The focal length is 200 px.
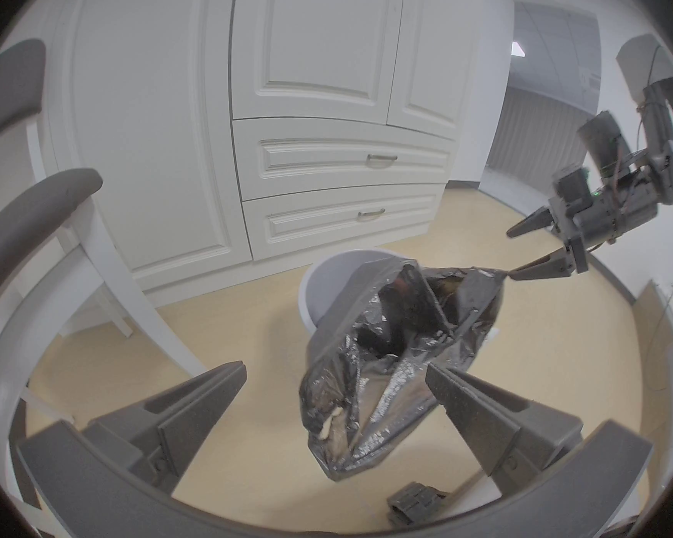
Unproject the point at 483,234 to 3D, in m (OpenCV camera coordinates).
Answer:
(0.887, -0.208, 1.026)

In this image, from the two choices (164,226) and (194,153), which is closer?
(194,153)

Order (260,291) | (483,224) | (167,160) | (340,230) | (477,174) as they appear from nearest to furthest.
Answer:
(167,160)
(260,291)
(340,230)
(483,224)
(477,174)

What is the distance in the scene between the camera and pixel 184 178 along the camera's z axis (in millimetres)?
330

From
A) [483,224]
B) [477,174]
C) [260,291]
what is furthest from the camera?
[477,174]

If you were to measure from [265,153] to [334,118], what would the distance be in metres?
0.182

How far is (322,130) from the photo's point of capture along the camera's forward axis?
409 millimetres

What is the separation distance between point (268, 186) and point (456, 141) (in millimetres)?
730

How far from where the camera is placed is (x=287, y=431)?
12.15 inches

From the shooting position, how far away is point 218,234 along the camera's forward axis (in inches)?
17.55

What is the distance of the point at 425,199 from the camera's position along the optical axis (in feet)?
2.452

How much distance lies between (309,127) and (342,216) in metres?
0.280

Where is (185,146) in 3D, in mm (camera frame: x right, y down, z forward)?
(-296, -241, 292)

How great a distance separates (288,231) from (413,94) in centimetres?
54.9

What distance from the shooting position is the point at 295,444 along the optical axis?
0.291 metres

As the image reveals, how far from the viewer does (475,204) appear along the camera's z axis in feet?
4.766

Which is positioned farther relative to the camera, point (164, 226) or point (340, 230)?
point (340, 230)

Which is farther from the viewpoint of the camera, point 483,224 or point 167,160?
point 483,224

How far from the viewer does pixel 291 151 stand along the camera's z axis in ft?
1.345

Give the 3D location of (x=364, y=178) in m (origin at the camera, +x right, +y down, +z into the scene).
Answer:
(0.084, -0.266, 0.554)

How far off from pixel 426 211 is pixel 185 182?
851 millimetres

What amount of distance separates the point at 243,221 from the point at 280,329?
287mm

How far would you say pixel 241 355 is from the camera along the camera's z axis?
0.419 meters
